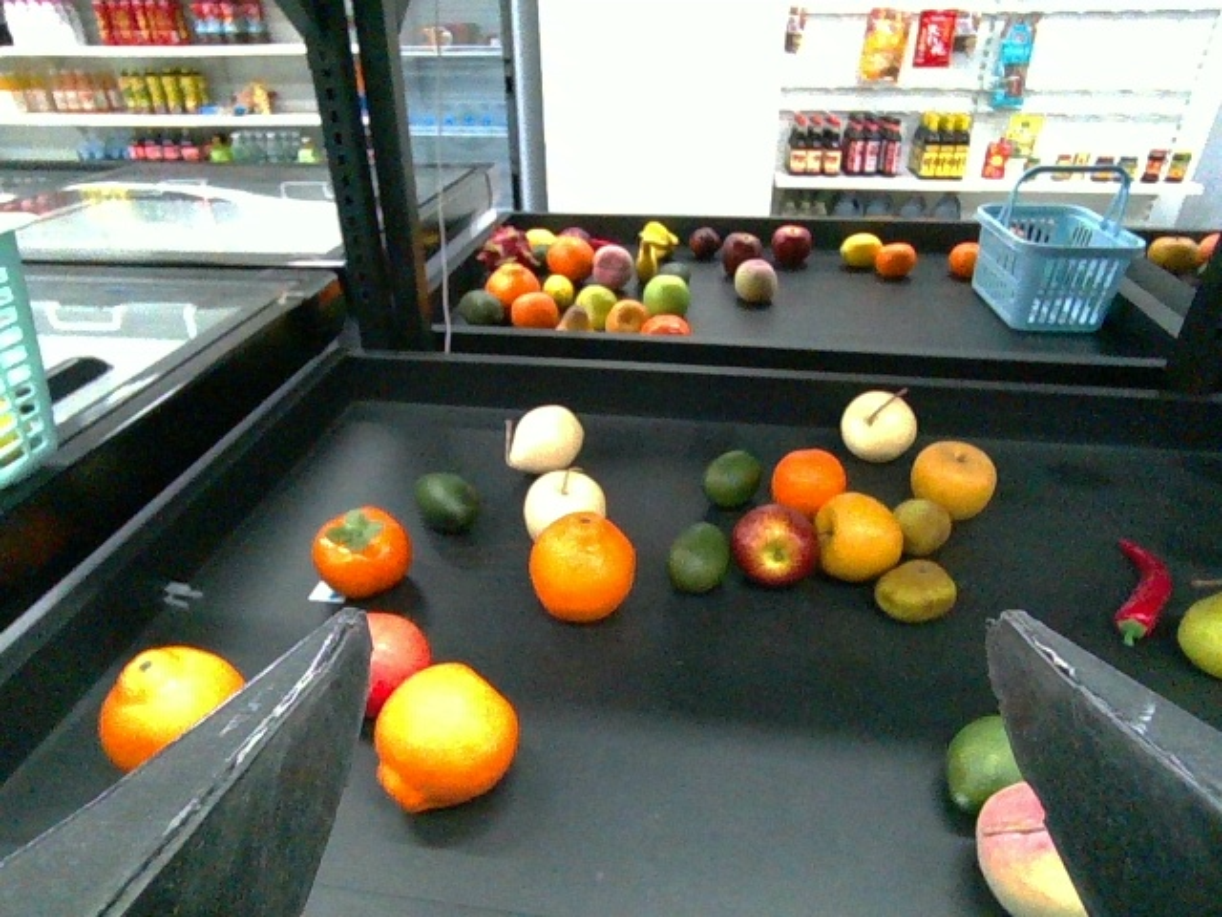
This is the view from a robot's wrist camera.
1. After a quarter turn to the left, which edge would the blue basket at (1054, 258) be closer to, the top or bottom?
top
2. If the wrist camera were rolled a half turn about its viewing axis before the shot, which side of the red apple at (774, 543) would the orange at (172, 686) appear on, left or right?
right
3. For a person standing opposite the camera and facing it, which side of the orange at (172, 686) is the red apple on from their point of view, right or left?
left
4. With x increasing rightward, is the step dx from the image centre to the blue basket at (1054, 258) positive?
yes
